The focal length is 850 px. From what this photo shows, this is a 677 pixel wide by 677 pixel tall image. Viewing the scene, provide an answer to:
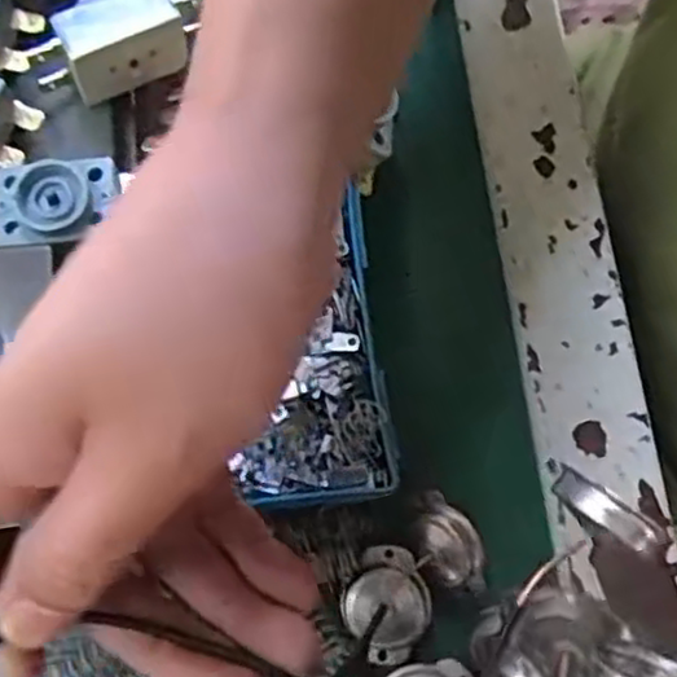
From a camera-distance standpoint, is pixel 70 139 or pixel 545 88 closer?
pixel 70 139

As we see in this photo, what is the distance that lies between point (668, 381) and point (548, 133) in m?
0.102

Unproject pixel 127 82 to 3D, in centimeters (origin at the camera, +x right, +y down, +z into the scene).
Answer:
(-7.0, -8.5, 28.1)

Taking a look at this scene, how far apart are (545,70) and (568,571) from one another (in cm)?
18.4

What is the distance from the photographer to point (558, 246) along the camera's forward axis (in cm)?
31.3

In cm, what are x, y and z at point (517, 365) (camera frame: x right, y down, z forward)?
(6.2, 1.0, 30.3)

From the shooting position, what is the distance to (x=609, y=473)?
0.292 m

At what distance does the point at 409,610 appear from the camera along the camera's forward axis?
0.265m

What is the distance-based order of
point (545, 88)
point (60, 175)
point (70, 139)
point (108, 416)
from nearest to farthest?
1. point (108, 416)
2. point (60, 175)
3. point (70, 139)
4. point (545, 88)

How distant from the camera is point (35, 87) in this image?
0.280m

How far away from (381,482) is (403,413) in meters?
0.035

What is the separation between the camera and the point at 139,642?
0.630 feet

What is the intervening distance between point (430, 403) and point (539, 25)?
152 mm

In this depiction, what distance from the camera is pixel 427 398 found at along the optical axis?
300 millimetres

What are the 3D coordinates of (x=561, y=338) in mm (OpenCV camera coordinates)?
(78, 0, 303)

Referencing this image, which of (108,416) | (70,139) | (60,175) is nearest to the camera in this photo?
(108,416)

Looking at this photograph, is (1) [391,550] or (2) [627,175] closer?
(1) [391,550]

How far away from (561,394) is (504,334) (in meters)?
0.028

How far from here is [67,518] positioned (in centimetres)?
16.4

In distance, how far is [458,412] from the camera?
0.987 ft

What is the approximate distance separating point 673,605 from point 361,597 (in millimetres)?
103

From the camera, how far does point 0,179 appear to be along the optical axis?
25.9 centimetres

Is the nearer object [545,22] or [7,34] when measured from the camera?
[7,34]
